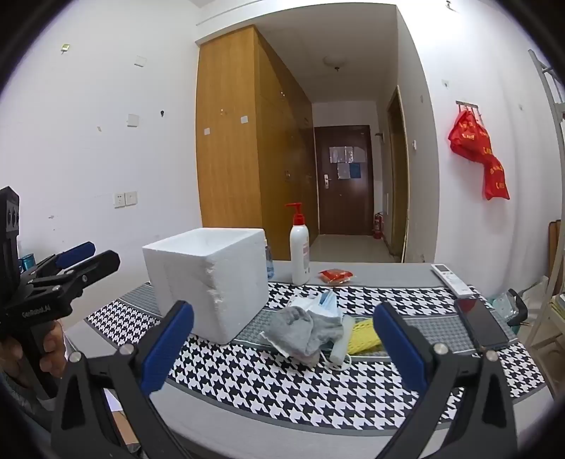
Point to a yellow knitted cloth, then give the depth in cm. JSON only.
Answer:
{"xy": [363, 339], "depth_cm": 29.2}

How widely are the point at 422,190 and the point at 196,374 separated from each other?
183.7 cm

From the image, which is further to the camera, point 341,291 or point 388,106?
point 388,106

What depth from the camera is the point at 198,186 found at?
1.763 m

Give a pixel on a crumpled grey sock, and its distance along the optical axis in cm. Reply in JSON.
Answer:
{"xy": [300, 330], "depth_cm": 29.4}

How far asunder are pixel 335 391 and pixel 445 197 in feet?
4.553

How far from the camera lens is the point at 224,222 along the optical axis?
1.772 m

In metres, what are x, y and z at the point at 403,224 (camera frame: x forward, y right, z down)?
(2.545, 1.594, -0.207)

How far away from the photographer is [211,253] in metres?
0.289

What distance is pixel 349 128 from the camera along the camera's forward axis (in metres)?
3.470

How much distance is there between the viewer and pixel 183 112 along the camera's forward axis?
1443 millimetres

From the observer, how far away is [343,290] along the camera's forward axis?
19.18 inches

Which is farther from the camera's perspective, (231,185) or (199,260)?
(231,185)

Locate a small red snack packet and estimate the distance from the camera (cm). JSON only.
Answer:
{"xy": [335, 275], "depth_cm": 51.7}

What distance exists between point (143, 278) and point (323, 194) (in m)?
3.383

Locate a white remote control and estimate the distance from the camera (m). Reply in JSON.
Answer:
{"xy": [451, 278], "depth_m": 0.417}

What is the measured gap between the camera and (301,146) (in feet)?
9.348

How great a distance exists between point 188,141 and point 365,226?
3307 mm

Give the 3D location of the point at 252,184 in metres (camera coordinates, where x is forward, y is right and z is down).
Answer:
(1.607, -0.230, -0.430)

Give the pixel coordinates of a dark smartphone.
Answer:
(482,326)

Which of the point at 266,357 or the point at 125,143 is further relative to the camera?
the point at 125,143

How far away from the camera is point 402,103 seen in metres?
1.617
